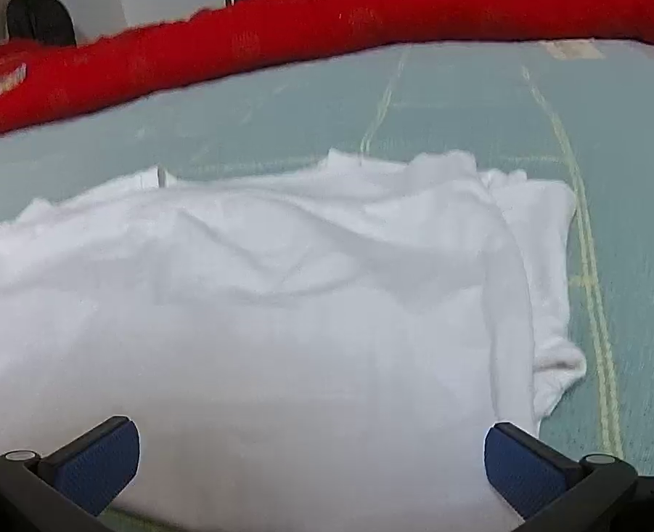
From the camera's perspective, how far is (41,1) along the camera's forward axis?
169.0 cm

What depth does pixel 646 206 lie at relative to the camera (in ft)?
0.885

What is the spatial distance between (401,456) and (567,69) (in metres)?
0.546

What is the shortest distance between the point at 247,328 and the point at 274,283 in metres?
0.029

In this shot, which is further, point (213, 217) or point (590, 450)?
point (213, 217)

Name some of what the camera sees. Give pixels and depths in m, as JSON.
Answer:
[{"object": "folded-in sleeve", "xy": [544, 266], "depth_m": 0.219}]

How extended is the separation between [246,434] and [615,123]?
38.2 centimetres

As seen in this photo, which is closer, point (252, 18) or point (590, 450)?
point (590, 450)

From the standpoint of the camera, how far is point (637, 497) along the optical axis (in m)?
0.072

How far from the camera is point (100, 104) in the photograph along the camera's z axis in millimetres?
859

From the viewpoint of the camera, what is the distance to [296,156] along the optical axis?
415mm

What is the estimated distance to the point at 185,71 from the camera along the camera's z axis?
815 mm

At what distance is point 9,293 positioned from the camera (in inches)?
11.43

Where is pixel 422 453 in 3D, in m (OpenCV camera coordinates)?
(0.030, 0.058, 0.158)

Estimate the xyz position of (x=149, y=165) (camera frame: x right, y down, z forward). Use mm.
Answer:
(-166, -96, 482)

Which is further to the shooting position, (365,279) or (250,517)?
(365,279)

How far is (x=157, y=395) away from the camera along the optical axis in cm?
20.1
